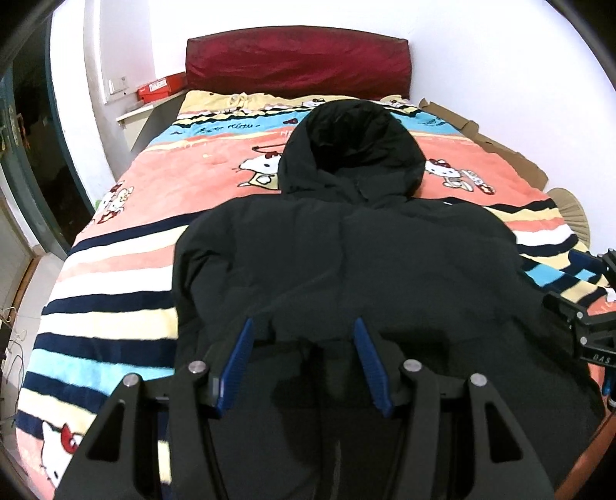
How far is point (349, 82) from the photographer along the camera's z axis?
3.753ft

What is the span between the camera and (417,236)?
233 millimetres

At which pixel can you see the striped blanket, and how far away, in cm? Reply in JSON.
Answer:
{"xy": [112, 277], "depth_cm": 29.4}

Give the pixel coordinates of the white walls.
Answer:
(481, 58)

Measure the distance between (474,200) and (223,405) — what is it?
0.67 meters

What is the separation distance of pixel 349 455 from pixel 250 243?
19.9 centimetres

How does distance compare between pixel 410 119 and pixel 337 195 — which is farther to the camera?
pixel 410 119

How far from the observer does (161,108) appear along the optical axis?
0.92 meters

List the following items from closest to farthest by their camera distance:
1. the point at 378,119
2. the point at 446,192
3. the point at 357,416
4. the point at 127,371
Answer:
the point at 357,416 → the point at 127,371 → the point at 378,119 → the point at 446,192

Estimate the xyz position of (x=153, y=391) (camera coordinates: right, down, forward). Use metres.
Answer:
(-0.054, 0.047, 0.061)

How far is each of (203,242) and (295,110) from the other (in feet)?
3.39

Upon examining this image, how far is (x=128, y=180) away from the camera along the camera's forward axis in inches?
21.15

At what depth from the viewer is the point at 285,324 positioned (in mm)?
181

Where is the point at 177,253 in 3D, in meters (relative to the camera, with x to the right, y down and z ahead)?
(-0.133, -0.006, 0.221)

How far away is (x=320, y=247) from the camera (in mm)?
218

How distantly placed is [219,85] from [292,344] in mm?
1490

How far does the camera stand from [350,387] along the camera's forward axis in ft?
0.55

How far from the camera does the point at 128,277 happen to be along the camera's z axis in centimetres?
29.6

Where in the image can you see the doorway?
(35, 154)

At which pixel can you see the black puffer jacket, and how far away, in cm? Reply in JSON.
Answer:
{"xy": [347, 262], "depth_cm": 21.4}

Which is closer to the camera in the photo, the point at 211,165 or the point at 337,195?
the point at 337,195
